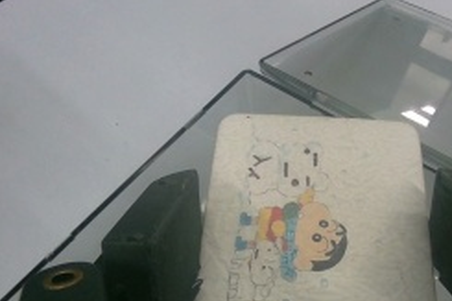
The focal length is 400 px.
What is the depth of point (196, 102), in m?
0.210
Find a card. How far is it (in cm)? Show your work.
Location: (316, 253)
Endpoints: (204, 214), (426, 223)
Size in pixels = √((426 − 204)² + (223 − 214)²) = 222 px
Physical size ≈ 5.0 cm
Distance from the camera = focal length × physical size ÷ size in pixels = 400 × 5.0 ÷ 222 = 9.0 cm
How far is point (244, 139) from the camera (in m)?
0.097
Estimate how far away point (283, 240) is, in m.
0.088
